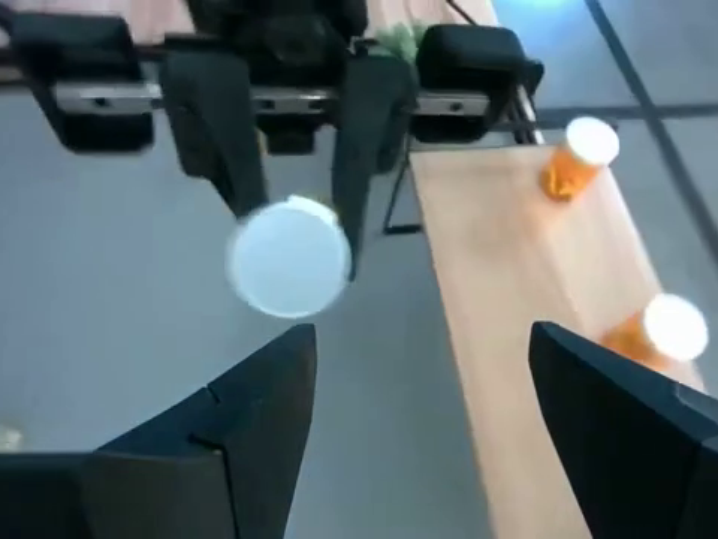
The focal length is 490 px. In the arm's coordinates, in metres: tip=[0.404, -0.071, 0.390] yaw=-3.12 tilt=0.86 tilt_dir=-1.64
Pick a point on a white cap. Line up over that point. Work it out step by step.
White cap: at (287, 247)
Spot straight below the gripper: (356, 490)
Offset right in the image ≈ -0.034 m
Offset up in the image ≈ 0.018 m
Image right, in the arm's axes = (cos(yaw), sin(yaw)) = (cos(-3.12), sin(-3.12)) = (-1.000, -0.022)
Image up, in the arm's axes = (-sin(yaw), cos(yaw)) = (0.022, -1.000)
Move = offset right × image right + offset up × image up = -0.034 × (-1.000, -0.022) + 0.018 × (0.022, -1.000) = (0.034, -0.017) m
New position = tip + move = (0.404, -0.071) + (0.034, -0.017) = (0.438, -0.088) m
Distance to move = √(0.034² + (-0.017)²) = 0.038 m
Lined up already (within 0.02 m)? 0.038 ≥ 0.02, so no
